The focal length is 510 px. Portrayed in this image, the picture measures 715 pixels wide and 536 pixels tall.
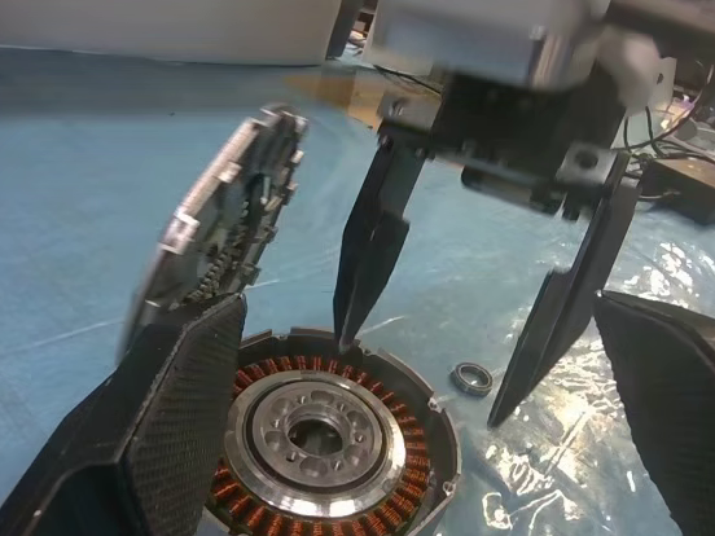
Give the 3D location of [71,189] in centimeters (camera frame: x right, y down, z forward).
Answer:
(-18.3, -5.0, 32.7)

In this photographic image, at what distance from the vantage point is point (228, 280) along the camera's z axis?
168mm

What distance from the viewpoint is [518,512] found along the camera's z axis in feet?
0.620

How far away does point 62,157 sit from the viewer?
1.200ft

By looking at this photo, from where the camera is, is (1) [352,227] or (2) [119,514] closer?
(2) [119,514]

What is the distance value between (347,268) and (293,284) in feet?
0.373

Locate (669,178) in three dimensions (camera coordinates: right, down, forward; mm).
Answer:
(395, -114, 635)

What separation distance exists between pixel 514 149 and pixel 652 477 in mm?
87

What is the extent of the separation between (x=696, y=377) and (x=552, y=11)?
0.061 metres

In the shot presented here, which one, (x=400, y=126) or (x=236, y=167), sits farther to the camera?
(x=400, y=126)

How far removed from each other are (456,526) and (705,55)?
6.21 inches

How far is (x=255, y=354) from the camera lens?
0.628 ft

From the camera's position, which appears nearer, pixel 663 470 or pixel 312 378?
pixel 663 470

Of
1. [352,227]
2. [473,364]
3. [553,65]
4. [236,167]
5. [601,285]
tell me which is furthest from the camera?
[473,364]

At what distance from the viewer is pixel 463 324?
11.31 inches

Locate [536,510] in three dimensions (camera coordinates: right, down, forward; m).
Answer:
(0.068, 0.092, 0.191)

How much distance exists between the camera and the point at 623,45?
0.403ft

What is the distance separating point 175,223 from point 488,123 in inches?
3.44

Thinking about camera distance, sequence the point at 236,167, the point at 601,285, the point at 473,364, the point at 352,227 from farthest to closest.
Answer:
the point at 473,364, the point at 352,227, the point at 601,285, the point at 236,167

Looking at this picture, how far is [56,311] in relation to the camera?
225 mm

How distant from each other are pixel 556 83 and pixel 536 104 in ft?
0.154

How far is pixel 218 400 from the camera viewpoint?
0.300 ft

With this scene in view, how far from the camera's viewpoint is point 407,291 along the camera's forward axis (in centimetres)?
30.4
